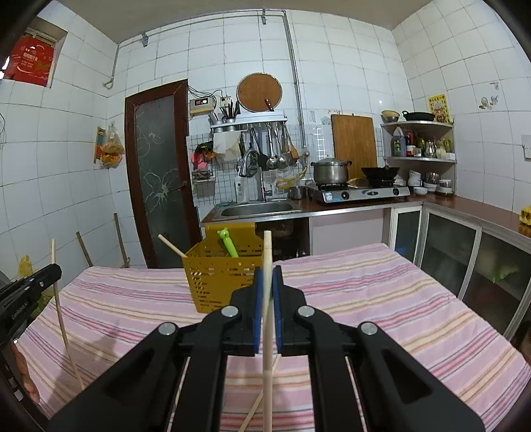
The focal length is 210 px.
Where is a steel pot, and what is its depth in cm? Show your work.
Pixel: (331, 170)
Endpoints: (331, 157), (332, 183)
Span in pixels = sqrt((332 - 331)^2 + (183 - 157)^2) = 26 px
True span: about 16.9 cm
Distance from the camera = focal length * true span / span in pixels = 210 * 16.9 / 26 = 136.5 cm
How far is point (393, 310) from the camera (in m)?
0.294
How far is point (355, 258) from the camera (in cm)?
50.9
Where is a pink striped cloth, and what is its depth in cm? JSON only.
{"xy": [111, 308], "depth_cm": 35.2}
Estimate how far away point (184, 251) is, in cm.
176.8
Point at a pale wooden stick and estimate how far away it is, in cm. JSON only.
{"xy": [183, 255], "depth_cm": 34.8}
